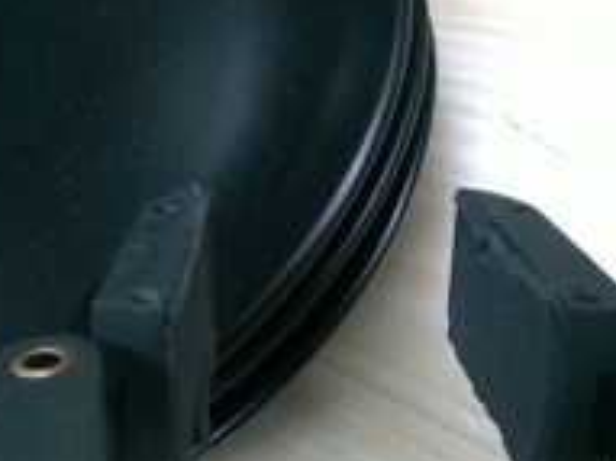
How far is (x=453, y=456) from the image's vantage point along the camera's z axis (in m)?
0.144

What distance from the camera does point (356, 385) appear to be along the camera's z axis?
157mm

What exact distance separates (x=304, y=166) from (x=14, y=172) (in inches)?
3.76

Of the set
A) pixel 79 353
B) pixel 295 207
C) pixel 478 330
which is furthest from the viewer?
pixel 295 207

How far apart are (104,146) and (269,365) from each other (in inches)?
4.10

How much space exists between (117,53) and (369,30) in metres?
0.084

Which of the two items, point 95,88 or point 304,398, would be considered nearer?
point 304,398

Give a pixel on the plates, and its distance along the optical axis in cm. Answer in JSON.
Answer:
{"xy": [27, 85], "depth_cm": 21.0}

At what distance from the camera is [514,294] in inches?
3.19

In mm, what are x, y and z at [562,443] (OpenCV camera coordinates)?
(27, 22, 76)

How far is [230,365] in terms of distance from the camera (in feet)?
0.360

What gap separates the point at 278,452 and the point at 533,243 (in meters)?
0.090

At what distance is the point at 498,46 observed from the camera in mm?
191

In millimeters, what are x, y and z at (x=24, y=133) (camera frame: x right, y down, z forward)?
(-85, -29, 205)

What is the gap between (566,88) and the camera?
0.178 metres

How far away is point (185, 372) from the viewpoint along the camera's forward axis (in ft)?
0.257

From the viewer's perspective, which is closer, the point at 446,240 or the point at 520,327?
the point at 520,327

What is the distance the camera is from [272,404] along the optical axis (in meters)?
0.160
